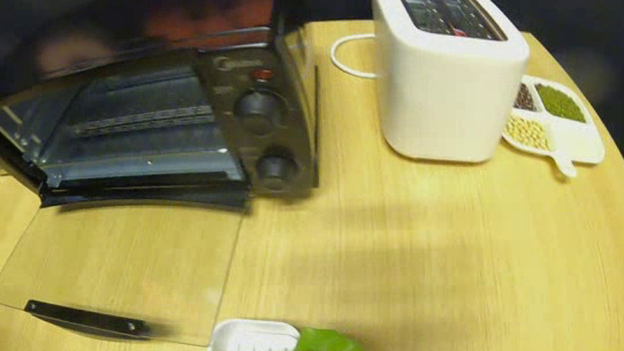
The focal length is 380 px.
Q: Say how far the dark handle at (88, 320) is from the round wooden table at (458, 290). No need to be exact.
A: 31 centimeters
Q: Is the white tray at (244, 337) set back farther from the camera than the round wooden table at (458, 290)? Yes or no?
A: no
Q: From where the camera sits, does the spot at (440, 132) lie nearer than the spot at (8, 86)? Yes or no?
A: no
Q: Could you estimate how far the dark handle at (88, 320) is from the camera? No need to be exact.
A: 24 centimeters
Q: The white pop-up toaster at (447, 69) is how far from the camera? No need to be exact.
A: 28 centimeters
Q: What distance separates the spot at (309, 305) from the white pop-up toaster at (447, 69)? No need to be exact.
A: 25 centimeters
